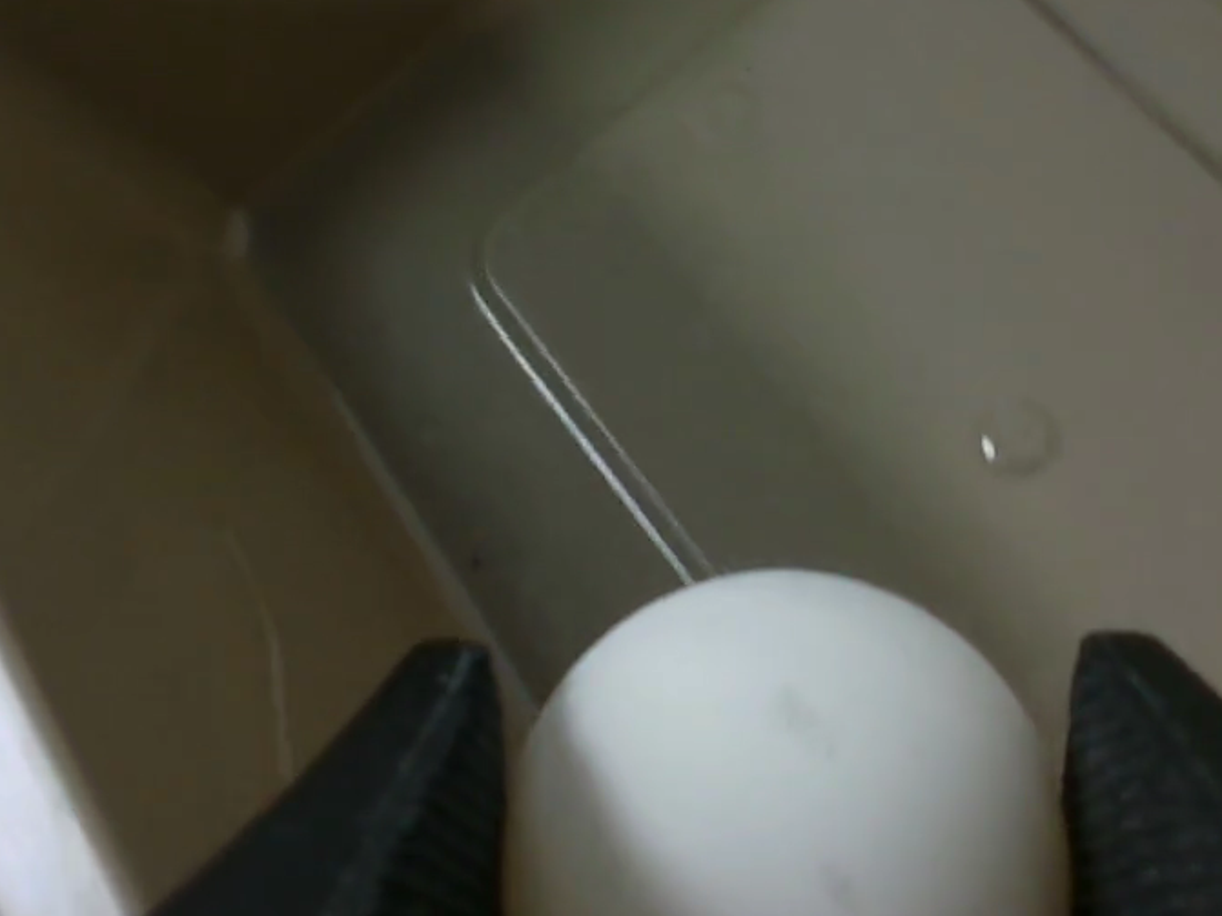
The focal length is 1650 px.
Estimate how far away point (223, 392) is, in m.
0.246
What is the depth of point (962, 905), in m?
0.099
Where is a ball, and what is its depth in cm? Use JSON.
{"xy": [785, 793], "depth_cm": 9.8}
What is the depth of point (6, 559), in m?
0.172
